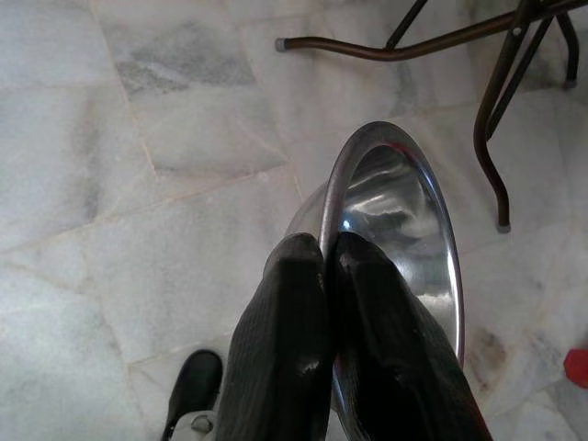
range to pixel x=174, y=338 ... 25 in
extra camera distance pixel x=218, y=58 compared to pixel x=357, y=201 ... 23 in
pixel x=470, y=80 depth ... 35 in
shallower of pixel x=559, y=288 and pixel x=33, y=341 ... Pixel x=33, y=341
